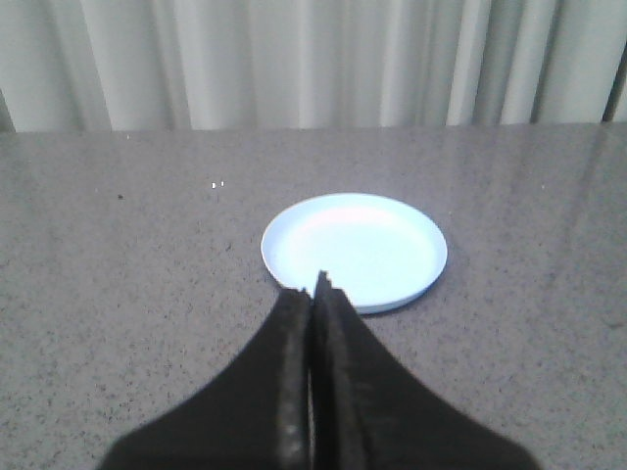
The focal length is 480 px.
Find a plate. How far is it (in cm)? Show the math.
Position in the image: (379, 250)
Endpoints: (272, 220), (437, 277)
Size in pixels = √((437 − 272)² + (277 − 220)²) = 175 px
True size ≈ 18.2 cm
Distance from the camera = focal length × true size / size in pixels = 480 × 18.2 / 175 = 49.9 cm
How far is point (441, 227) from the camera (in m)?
0.538
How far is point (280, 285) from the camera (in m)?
0.463
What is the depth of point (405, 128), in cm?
76.1
